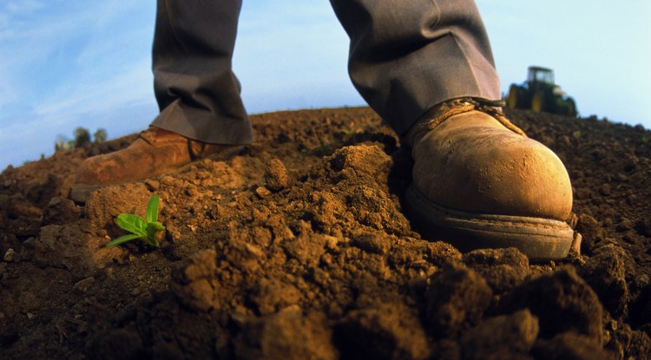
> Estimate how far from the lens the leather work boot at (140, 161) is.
Close to 80.9cm.
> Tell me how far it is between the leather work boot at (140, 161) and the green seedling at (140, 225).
Estimated: 26.2cm.
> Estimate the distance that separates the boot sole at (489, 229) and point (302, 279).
My estimate is 18.2cm.
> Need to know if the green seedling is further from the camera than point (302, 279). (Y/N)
Y.
